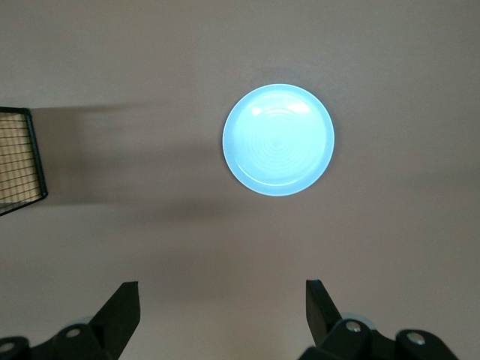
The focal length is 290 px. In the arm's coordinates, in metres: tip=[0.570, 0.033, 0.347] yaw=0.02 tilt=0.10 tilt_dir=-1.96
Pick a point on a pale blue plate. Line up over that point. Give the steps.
Pale blue plate: pixel (279, 139)
Spot straight below the gripper: (241, 174)
Error right in the image ≈ 0.065 m
Error up in the image ≈ 0.060 m
Image right, in the arm's axes = (cos(yaw), sin(yaw)) = (cos(0.02), sin(0.02)) = (1.000, 0.020)
Image up, in the arm's axes = (-sin(yaw), cos(yaw)) = (-0.020, 1.000)
Move = error right · image right + error up · image up = 0.065 · (1.000, 0.020) + 0.060 · (-0.020, 1.000) = (0.064, 0.061) m
Target = tip + move = (0.570, 0.033) + (0.064, 0.061) = (0.634, 0.094) m
Length of the move = √(0.064² + 0.061²) = 0.088 m
Already lined up (within 0.02 m)? 0.088 ≥ 0.02, so no
